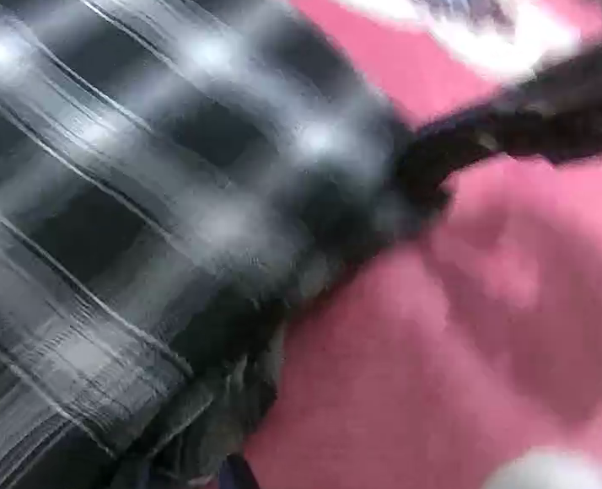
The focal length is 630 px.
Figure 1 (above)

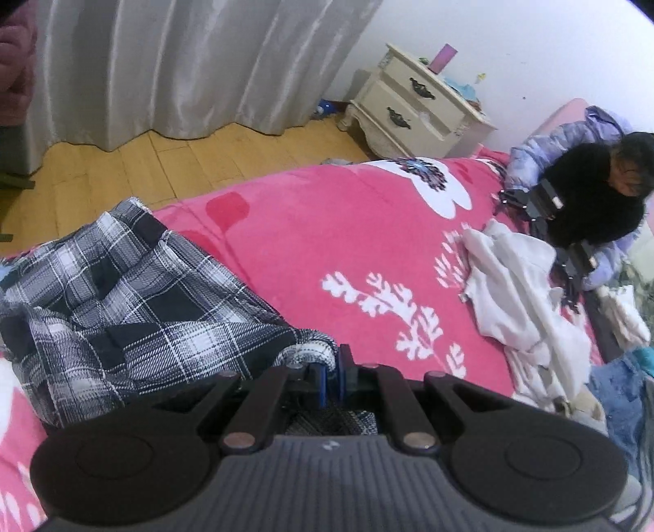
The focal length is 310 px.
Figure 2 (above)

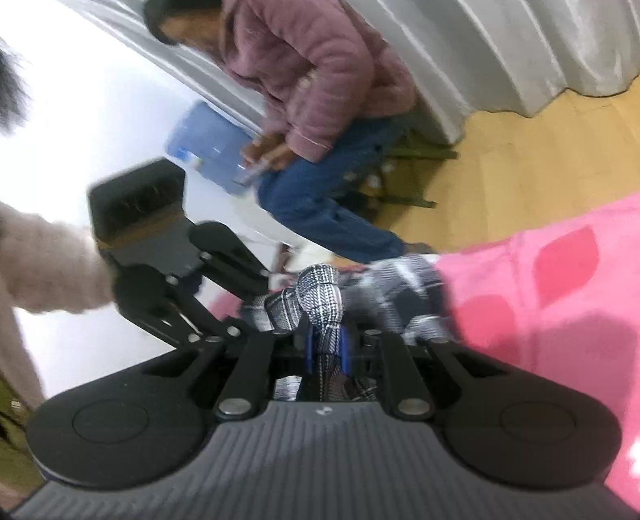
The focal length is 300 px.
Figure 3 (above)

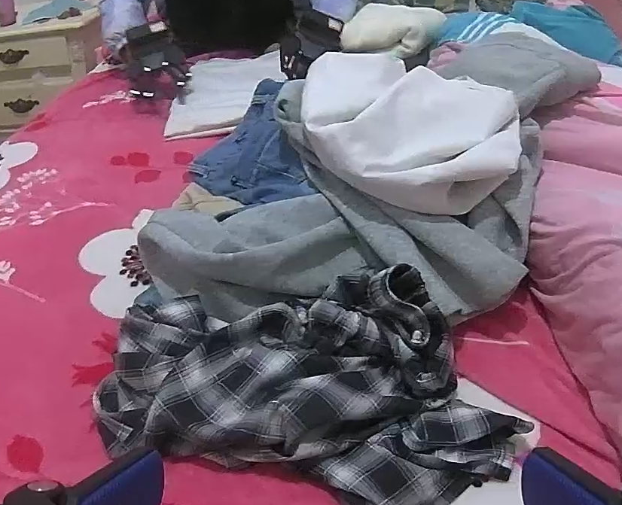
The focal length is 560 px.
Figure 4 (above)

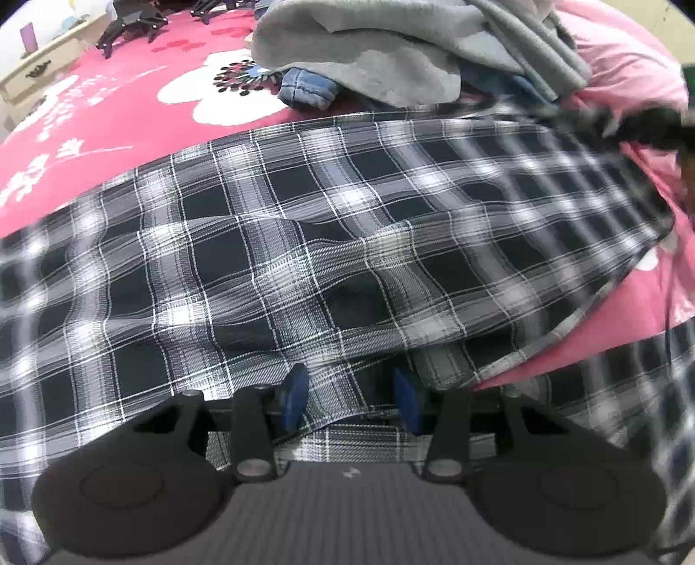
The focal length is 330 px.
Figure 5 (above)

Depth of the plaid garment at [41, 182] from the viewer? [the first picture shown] ~0.201 m.
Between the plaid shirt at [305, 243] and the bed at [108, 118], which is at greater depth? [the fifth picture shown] The bed.
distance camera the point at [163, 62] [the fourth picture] ~1.061 m.
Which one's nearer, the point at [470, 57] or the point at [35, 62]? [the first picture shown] The point at [35, 62].
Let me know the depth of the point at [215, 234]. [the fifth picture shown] ~0.181 m.
